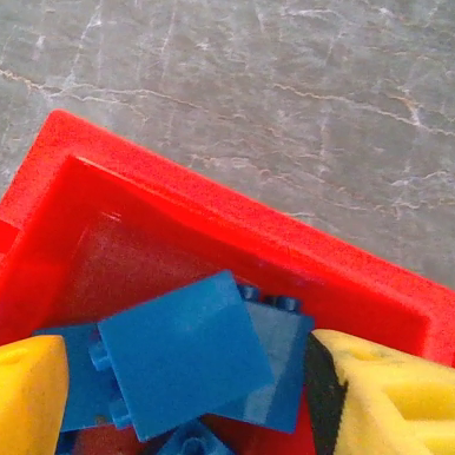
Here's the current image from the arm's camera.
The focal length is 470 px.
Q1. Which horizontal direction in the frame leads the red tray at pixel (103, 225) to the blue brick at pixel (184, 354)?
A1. right

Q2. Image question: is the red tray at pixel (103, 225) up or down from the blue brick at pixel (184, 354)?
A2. up

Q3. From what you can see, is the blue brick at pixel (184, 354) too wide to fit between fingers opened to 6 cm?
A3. no

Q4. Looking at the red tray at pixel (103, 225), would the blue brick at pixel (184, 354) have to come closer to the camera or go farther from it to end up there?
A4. farther

